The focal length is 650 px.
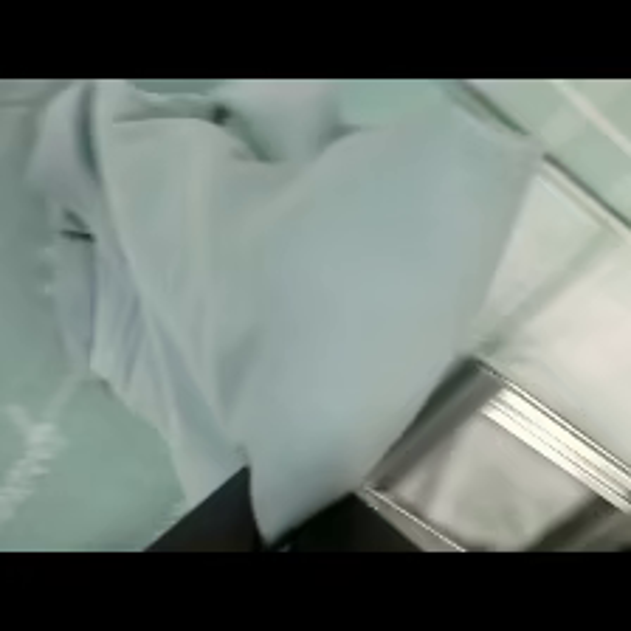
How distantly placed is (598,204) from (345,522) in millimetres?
288

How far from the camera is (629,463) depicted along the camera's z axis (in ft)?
1.339

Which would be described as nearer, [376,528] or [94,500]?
[376,528]

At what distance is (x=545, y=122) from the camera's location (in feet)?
1.121

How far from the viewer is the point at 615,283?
1.202ft

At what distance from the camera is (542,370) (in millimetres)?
393

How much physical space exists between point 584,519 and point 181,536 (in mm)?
374

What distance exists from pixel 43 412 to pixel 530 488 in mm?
326

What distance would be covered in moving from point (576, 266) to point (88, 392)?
0.305m

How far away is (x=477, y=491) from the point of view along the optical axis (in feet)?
1.420

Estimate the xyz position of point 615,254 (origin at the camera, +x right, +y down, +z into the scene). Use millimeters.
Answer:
(190, -54, 361)

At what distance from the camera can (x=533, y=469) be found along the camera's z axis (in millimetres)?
420

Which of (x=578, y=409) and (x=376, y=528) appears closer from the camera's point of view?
(x=376, y=528)

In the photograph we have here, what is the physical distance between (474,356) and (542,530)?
0.448ft

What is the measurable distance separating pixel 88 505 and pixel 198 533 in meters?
0.367

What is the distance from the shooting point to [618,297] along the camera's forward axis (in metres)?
0.369

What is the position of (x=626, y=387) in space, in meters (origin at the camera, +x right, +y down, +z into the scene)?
(0.212, 0.022, 0.388)

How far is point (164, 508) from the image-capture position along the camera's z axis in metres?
0.475

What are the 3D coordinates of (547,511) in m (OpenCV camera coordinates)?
(0.182, 0.106, 0.430)

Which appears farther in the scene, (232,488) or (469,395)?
(469,395)

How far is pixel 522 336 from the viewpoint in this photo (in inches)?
15.25
